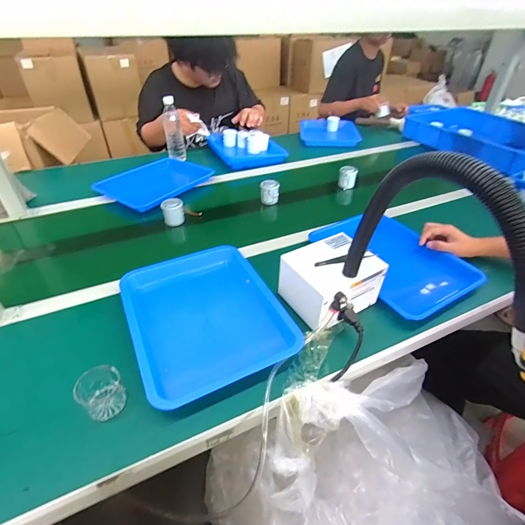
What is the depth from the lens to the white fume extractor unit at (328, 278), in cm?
62.7
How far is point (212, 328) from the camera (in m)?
0.584
